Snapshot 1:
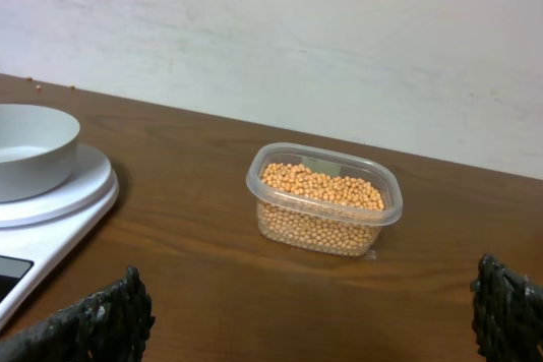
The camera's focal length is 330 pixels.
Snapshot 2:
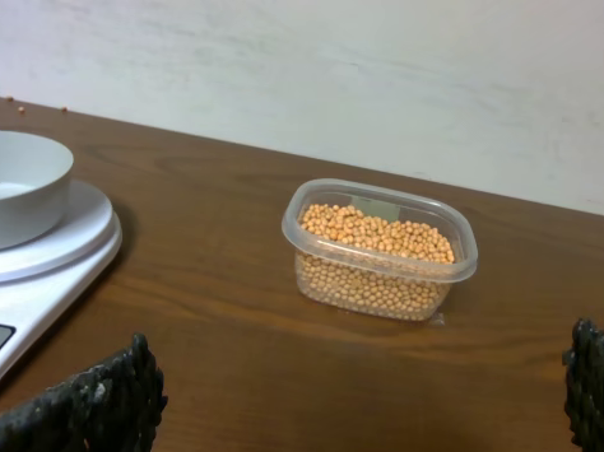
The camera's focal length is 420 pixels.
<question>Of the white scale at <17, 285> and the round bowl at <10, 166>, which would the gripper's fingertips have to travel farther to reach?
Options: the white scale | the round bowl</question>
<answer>the round bowl</answer>
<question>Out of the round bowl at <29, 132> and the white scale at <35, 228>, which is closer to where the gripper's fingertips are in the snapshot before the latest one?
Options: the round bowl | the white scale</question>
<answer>the white scale</answer>
